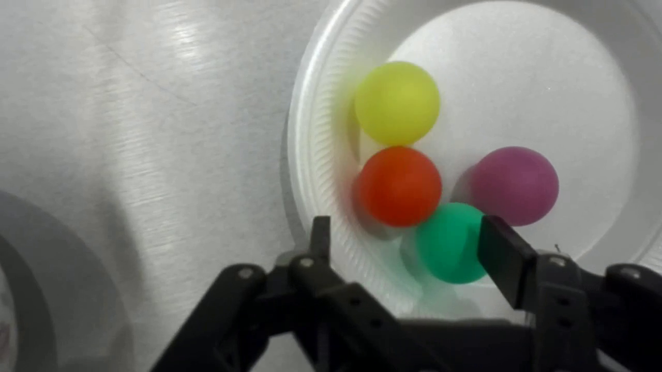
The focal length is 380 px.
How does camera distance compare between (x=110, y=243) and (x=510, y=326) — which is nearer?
(x=510, y=326)

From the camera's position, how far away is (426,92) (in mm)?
166

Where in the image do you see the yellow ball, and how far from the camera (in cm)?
(397, 103), 16.5 cm

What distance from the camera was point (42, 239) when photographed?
194 millimetres

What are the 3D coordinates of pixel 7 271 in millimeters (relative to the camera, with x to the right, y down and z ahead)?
(-165, 43, 193)

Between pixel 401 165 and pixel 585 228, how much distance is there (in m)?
0.119

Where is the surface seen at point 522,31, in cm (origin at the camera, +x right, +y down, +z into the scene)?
(9.9, -8.2, 19.9)

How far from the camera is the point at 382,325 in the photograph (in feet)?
0.284

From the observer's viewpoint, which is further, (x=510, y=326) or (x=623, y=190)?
(x=623, y=190)

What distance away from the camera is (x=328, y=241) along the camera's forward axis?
0.454 feet

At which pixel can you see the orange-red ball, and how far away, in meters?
[401, 187], 0.165 meters

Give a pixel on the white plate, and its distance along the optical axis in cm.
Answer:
[548,77], 20.1 cm

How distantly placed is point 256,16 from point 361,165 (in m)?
0.093

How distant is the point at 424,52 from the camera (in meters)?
0.197

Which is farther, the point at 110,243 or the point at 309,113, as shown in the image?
the point at 110,243

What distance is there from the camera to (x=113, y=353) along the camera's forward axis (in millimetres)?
200

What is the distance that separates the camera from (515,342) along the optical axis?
89mm

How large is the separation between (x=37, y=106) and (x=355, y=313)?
0.194 metres

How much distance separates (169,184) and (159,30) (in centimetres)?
7.8

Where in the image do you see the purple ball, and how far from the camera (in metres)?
(515, 186), 0.166 metres

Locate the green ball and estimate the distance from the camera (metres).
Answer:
(449, 243), 0.167 metres

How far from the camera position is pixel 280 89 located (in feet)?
0.646
